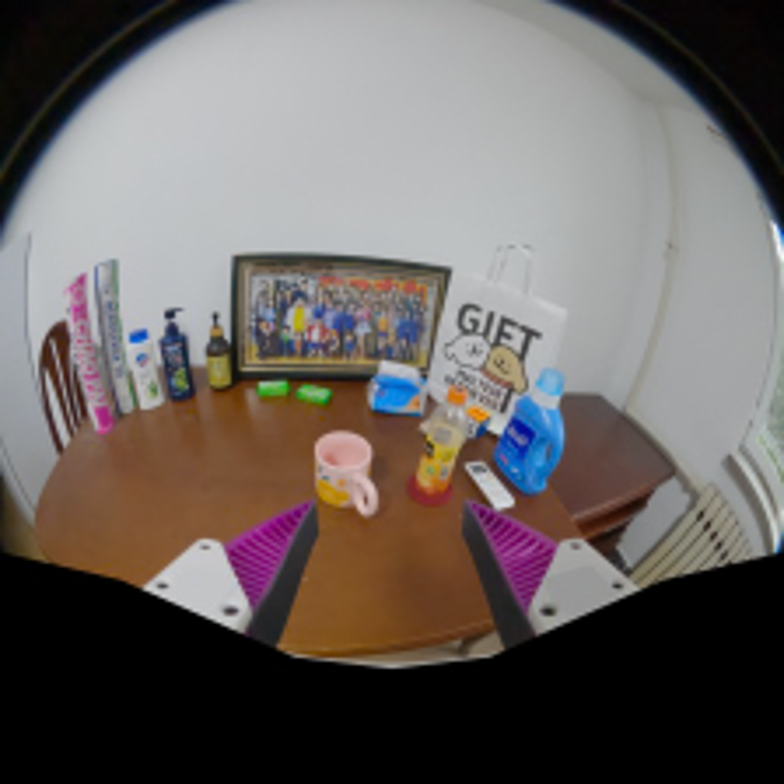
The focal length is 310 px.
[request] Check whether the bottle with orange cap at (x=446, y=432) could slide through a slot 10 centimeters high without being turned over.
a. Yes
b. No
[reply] b. No
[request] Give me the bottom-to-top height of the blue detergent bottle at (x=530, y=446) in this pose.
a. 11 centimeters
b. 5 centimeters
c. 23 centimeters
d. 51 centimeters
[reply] c. 23 centimeters
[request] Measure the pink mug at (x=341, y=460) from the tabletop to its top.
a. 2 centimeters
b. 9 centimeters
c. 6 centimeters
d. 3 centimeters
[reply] b. 9 centimeters
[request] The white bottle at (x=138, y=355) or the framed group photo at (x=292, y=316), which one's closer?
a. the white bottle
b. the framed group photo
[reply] a. the white bottle
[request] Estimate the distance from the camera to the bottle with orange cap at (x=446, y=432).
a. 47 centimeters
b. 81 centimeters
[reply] a. 47 centimeters
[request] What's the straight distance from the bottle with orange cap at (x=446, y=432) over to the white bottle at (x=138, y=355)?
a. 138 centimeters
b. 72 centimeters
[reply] b. 72 centimeters
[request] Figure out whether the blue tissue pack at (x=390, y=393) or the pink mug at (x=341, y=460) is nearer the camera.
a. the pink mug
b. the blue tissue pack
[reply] a. the pink mug
